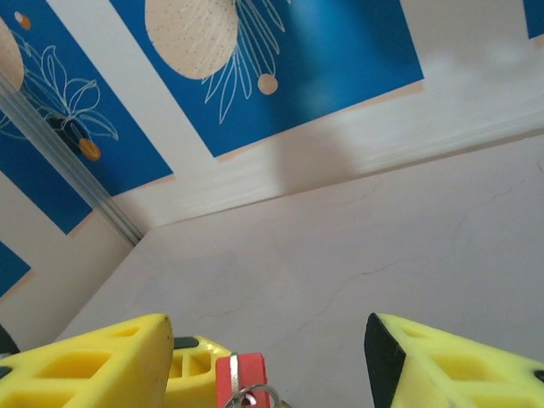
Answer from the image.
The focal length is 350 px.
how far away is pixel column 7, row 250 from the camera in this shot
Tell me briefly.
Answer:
Approximately 28.8 inches.
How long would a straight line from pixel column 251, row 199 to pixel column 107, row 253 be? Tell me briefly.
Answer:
17.4 inches
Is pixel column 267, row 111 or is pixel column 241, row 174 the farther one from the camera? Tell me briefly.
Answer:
Pixel column 241, row 174, I'd say.
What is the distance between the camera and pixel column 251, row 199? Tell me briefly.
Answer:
Around 30.3 inches.
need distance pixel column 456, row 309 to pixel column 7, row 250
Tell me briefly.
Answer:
Looks like 33.1 inches.
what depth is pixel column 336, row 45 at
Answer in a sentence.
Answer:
I'd say 20.6 inches.
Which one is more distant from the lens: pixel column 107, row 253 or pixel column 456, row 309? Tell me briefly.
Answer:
Looks like pixel column 107, row 253.
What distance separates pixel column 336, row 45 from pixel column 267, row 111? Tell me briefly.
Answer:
6.4 inches or so.
